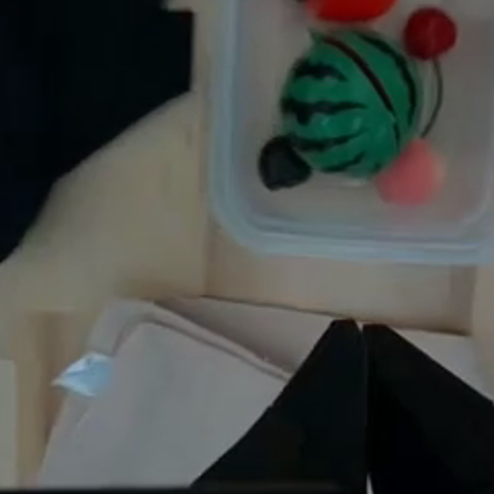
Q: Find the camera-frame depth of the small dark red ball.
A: It's 30.0cm away.
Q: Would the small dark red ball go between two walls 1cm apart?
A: No
